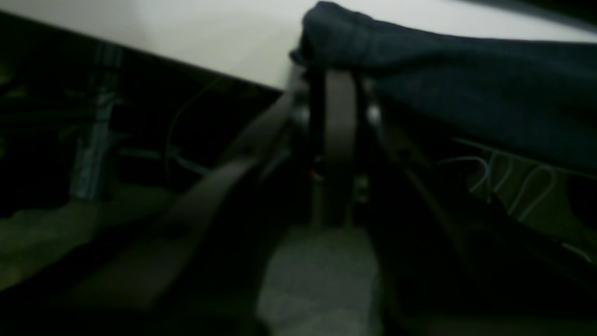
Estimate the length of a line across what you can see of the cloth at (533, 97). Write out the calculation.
Physical size ≈ 5.1 cm
Edges: (518, 154), (548, 43)
Size in the image = sqrt((548 - 518)^2 + (154 - 43)^2) = 115 px
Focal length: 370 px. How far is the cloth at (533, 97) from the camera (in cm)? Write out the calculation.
Distance from the camera = focal length * physical size / size in the image = 370 * 5.1 / 115 = 16.4 cm
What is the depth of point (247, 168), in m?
0.08
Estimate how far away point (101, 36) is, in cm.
17.3
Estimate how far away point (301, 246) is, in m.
0.96
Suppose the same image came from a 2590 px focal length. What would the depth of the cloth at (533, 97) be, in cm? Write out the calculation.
Distance from the camera = focal length * physical size / size in the image = 2590 * 5.1 / 115 = 114.9 cm
